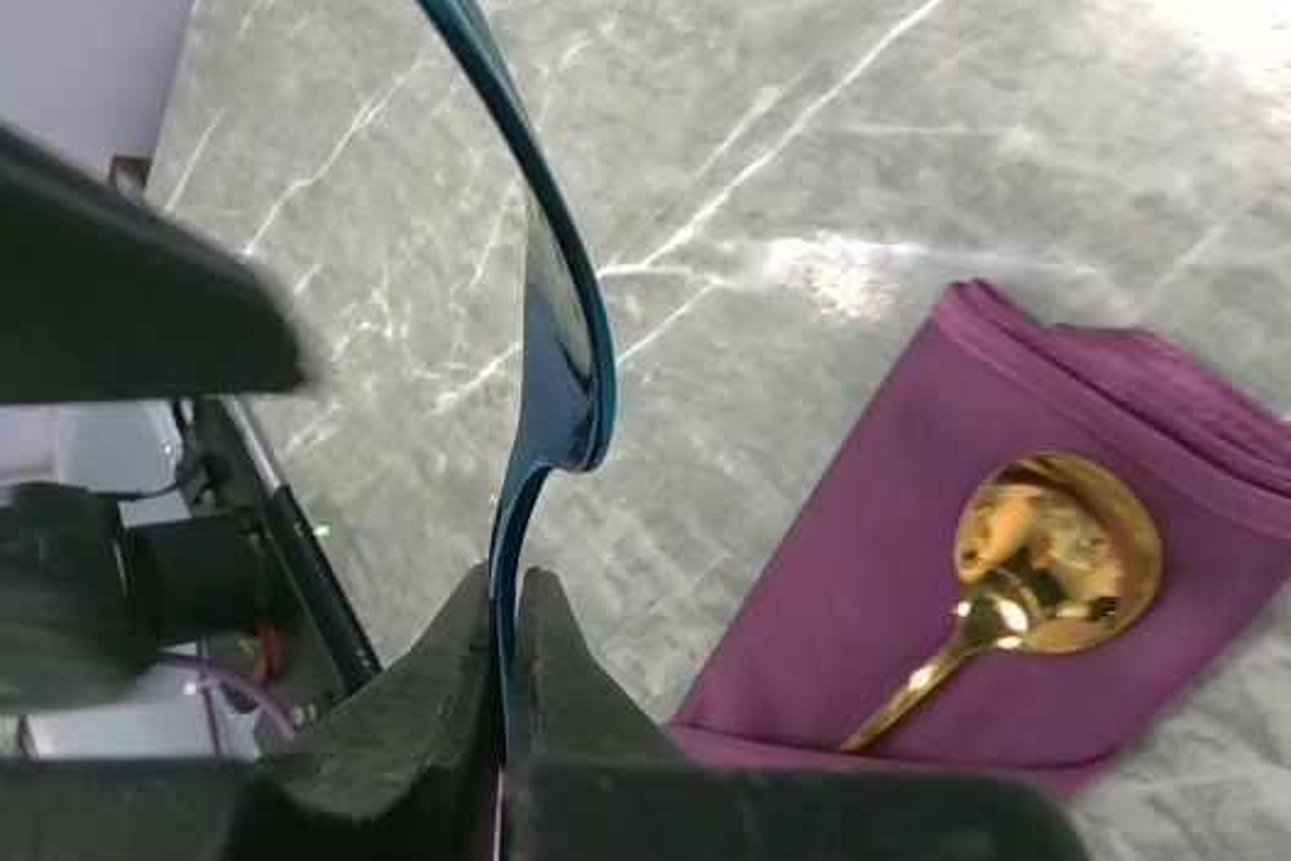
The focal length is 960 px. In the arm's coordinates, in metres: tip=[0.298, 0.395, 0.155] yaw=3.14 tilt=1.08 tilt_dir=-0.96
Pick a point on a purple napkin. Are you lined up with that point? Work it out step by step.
Purple napkin: at (993, 387)
Going straight down, the gripper lands at: (910, 525)
Error right in the image ≈ 0.023 m
Error up in the image ≈ 0.033 m
Image right, in the arm's axes = (cos(yaw), sin(yaw)) = (cos(3.14), sin(3.14)) = (-1.000, 0.002)
Image up, in the arm's axes = (-sin(yaw), cos(yaw)) = (-0.002, -1.000)
Move = error right × image right + error up × image up = 0.023 × (-1.000, 0.002) + 0.033 × (-0.002, -1.000) = (-0.023, -0.033) m
Goal = tip + move = (0.298, 0.395) + (-0.023, -0.033) = (0.275, 0.362) m
Distance to move = √((-0.023)² + (-0.033)²) = 0.040 m
Lined up (within 0.02 m)? 0.040 ≥ 0.02, so no
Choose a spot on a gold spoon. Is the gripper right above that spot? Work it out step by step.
Gold spoon: at (1057, 554)
Going straight down, the gripper lands at: (910, 525)
Error right in the image ≈ 0.039 m
Error up in the image ≈ -0.001 m
Image right, in the arm's axes = (cos(yaw), sin(yaw)) = (cos(3.14), sin(3.14)) = (-1.000, 0.002)
Image up, in the arm's axes = (-sin(yaw), cos(yaw)) = (-0.002, -1.000)
Move = error right × image right + error up × image up = 0.039 × (-1.000, 0.002) + (-0.001) × (-0.002, -1.000) = (-0.039, 0.001) m
Goal = tip + move = (0.298, 0.395) + (-0.039, 0.001) = (0.259, 0.396) m
Distance to move = √((-0.039)² + 0.001²) = 0.039 m
Lined up (within 0.02 m)? 0.039 ≥ 0.02, so no
